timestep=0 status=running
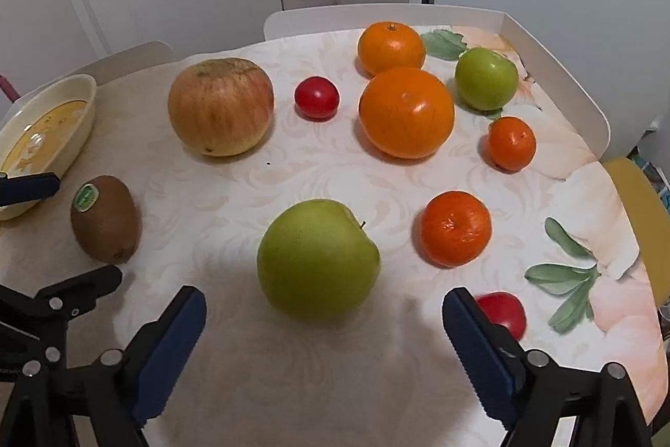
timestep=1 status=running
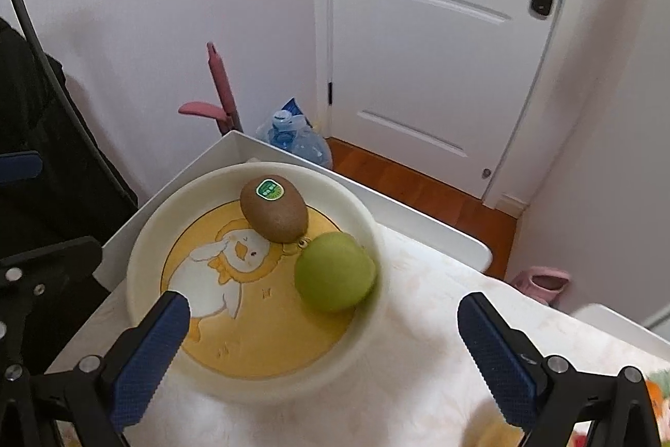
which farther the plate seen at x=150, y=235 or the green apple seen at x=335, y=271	plate
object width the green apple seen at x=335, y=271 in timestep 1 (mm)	57
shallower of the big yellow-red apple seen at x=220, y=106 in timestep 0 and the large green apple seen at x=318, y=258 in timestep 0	large green apple
